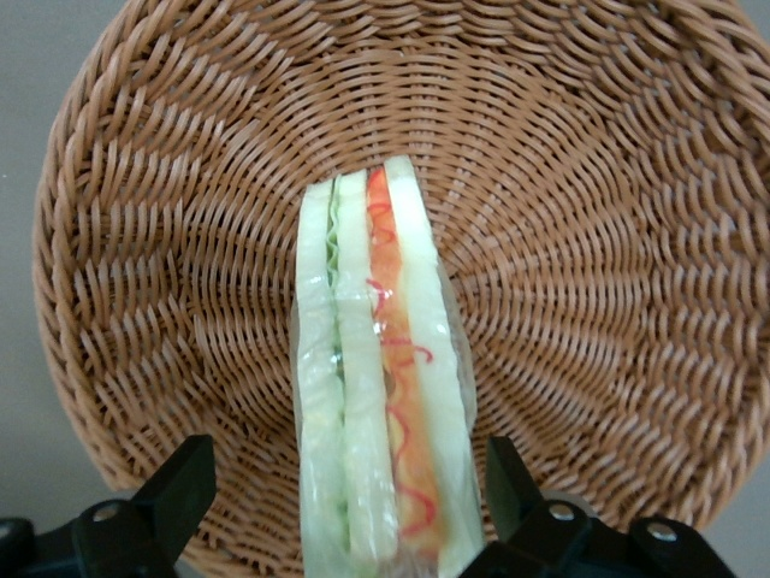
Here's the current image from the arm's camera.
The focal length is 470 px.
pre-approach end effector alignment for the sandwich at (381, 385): right: 0.4 in / up: 1.2 in
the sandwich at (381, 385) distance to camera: 5.2 in
